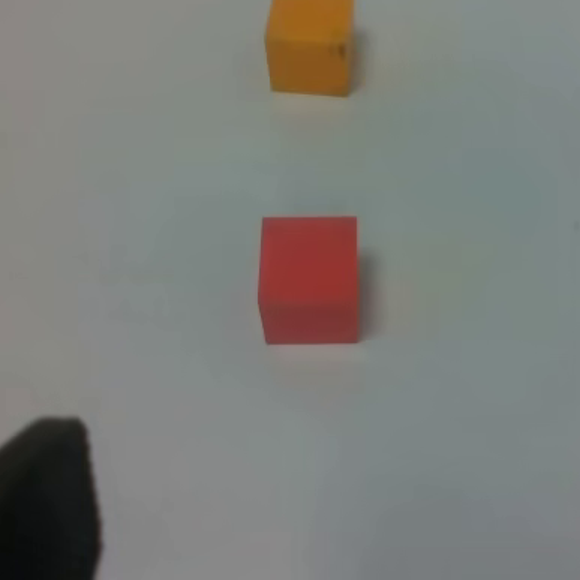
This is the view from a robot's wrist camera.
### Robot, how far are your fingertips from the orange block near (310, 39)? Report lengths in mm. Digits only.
348

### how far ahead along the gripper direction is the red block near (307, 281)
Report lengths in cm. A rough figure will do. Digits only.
23

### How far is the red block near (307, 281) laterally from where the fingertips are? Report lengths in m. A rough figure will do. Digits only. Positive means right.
-0.02

